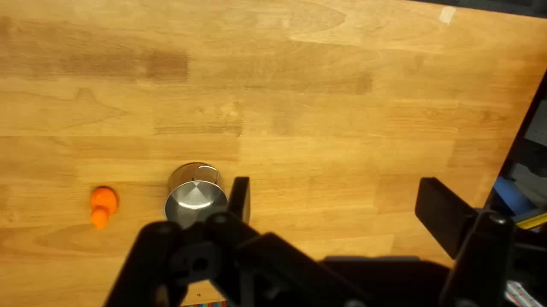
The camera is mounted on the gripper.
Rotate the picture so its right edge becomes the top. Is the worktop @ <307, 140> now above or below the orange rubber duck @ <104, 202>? above
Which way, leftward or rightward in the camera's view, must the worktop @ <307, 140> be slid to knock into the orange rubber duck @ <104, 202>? leftward
